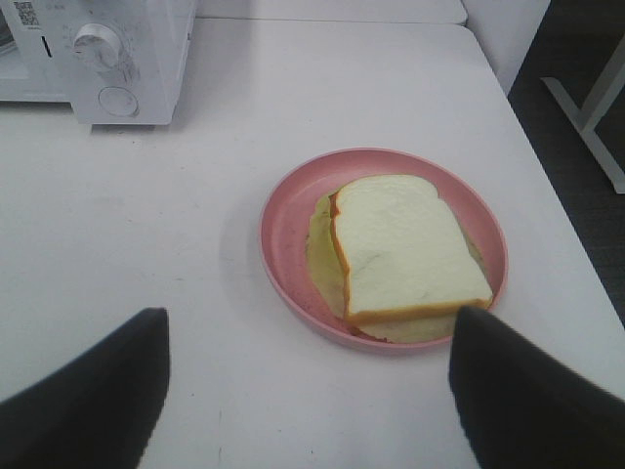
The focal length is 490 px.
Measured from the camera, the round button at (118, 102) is 481 millimetres away.
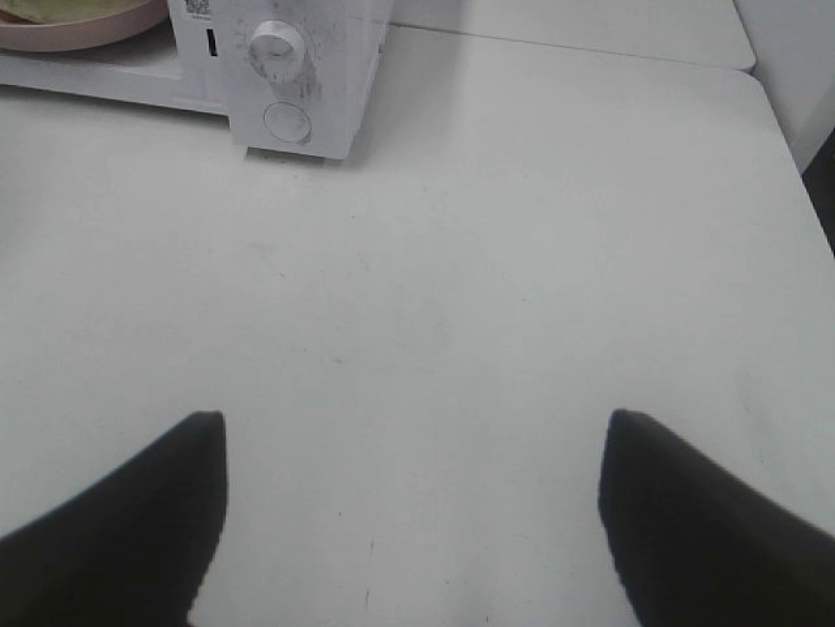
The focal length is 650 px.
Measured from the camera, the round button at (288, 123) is 496 millimetres away.
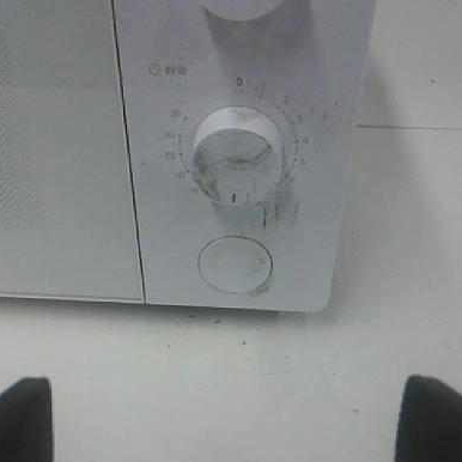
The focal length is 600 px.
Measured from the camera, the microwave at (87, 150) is 254 millimetres away.
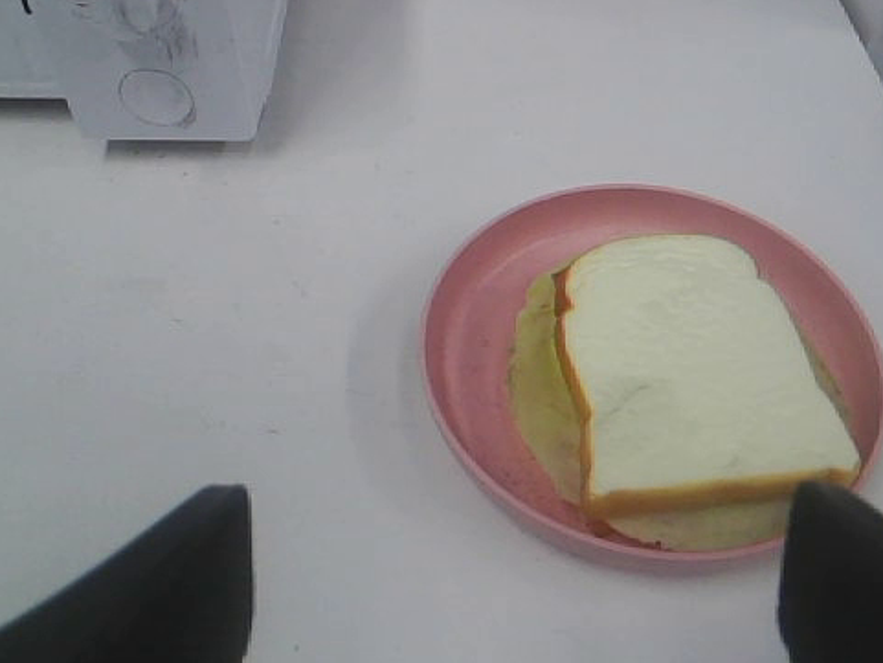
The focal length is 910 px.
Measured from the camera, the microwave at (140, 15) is 425 millimetres away.
